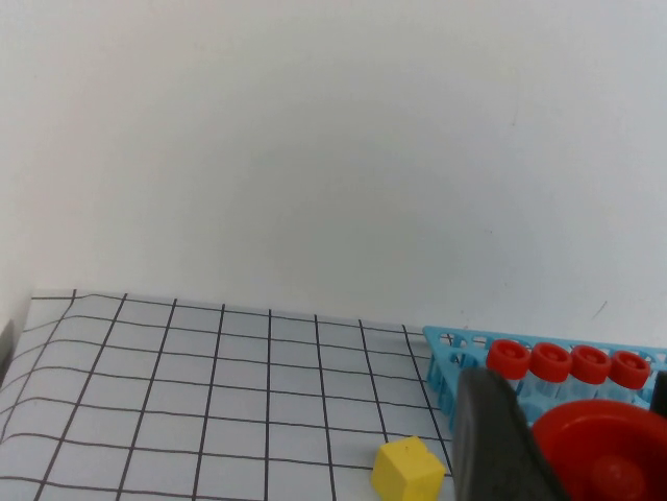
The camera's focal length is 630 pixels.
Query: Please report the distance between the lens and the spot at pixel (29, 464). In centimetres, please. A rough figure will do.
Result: 45 cm.
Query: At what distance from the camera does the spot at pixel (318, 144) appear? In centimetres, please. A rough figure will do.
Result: 62 cm.
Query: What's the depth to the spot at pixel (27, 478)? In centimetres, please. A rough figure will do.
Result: 44 cm.
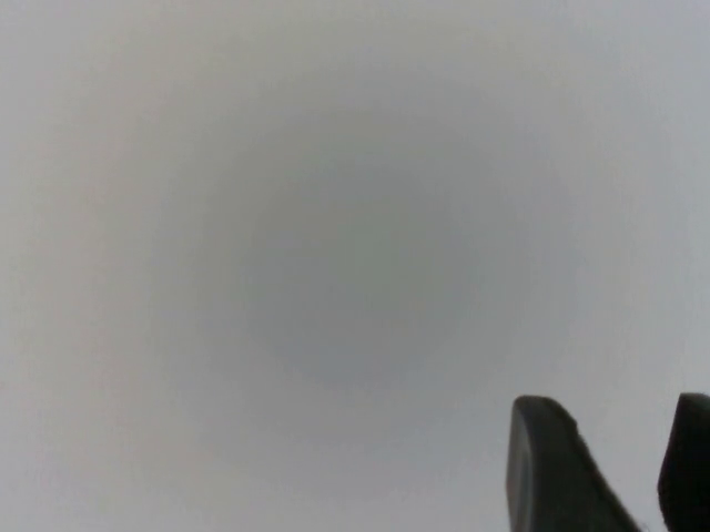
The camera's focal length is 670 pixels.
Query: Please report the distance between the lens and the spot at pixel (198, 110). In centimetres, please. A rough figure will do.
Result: 34 cm.
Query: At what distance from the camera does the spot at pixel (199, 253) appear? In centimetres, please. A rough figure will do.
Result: 35 cm.
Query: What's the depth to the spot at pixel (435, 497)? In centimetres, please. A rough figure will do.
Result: 39 cm.
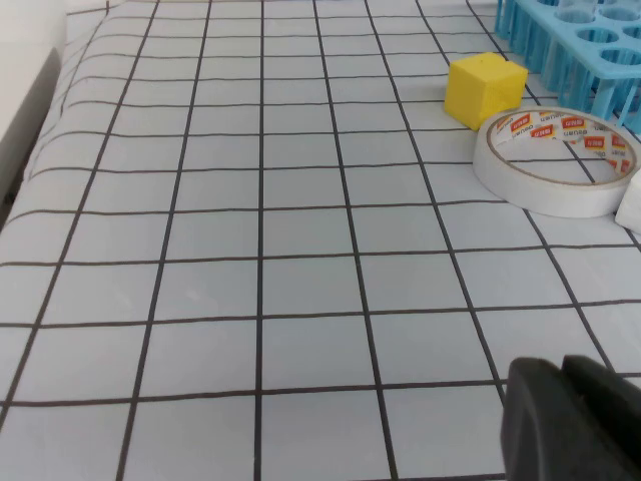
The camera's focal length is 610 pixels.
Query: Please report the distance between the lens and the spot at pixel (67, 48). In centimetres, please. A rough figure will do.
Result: 59 cm.
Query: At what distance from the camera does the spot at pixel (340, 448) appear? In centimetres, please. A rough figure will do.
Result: 23 cm.
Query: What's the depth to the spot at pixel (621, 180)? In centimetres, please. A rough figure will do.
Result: 34 cm.
